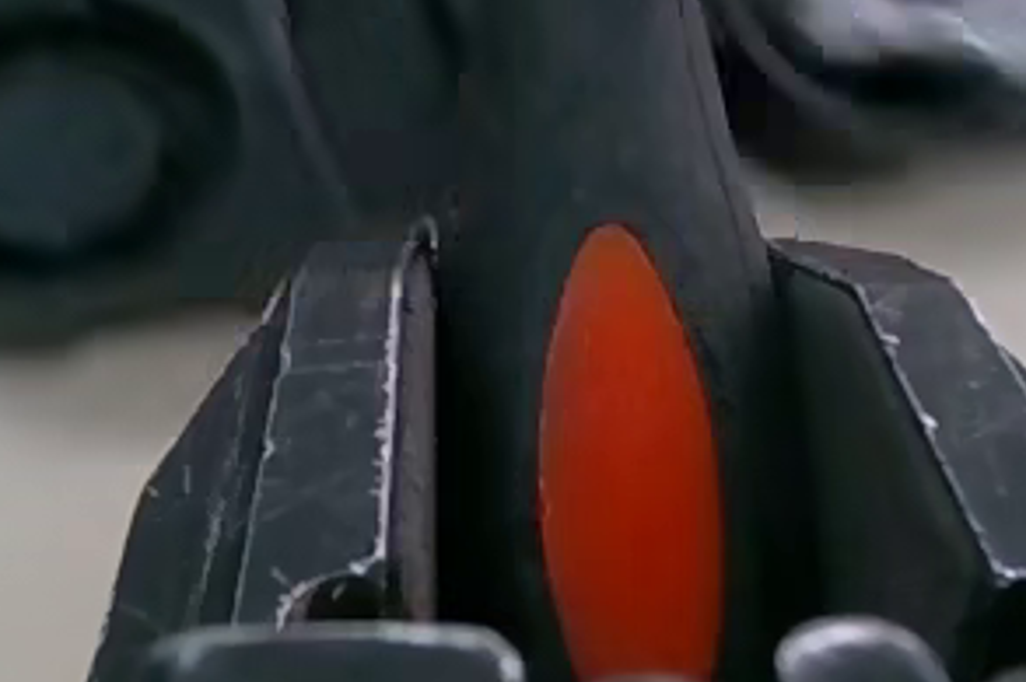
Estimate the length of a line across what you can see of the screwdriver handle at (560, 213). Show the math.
True size ≈ 2.1 cm
Edges: (446, 213), (751, 213)
Size in pixels = 751 − 446 = 305 px
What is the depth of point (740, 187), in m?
0.10
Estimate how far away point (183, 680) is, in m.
0.06
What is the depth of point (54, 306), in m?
0.19
